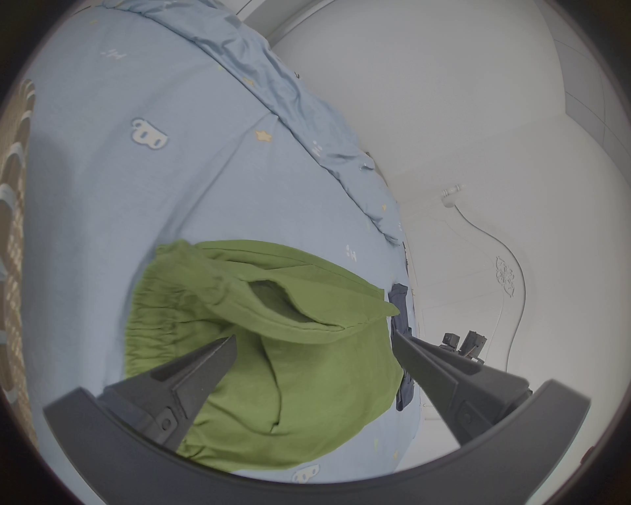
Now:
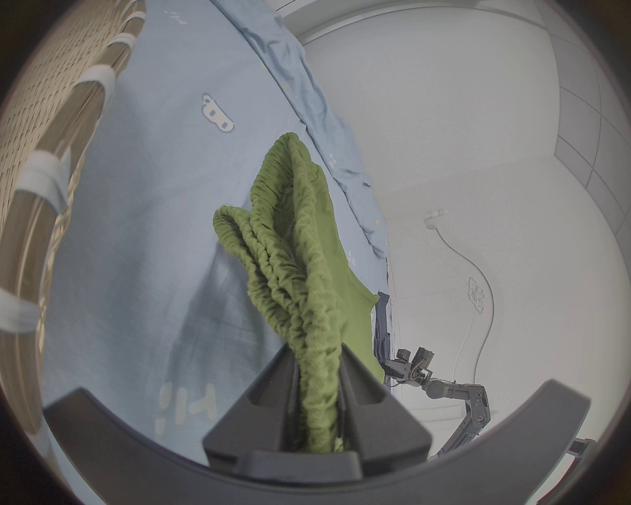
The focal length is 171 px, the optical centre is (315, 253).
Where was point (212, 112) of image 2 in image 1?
[143, 134]
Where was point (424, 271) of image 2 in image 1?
[447, 254]
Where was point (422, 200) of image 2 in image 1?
[436, 176]
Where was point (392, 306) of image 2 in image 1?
[414, 296]
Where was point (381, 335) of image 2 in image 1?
[401, 331]
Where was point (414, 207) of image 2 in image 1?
[429, 185]
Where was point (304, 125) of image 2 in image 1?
[275, 116]
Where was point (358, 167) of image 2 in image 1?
[353, 150]
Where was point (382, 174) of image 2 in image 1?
[390, 155]
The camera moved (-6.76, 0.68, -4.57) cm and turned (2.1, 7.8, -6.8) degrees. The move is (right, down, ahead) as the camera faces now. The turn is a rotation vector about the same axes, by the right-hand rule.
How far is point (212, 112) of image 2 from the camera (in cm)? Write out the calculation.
In image 1: (143, 134)
Lens distortion: too large to triangulate
Depth ≈ 13.0 cm
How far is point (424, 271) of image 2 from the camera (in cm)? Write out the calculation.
In image 1: (447, 254)
Lens distortion: too large to triangulate
Depth ≈ 101.8 cm
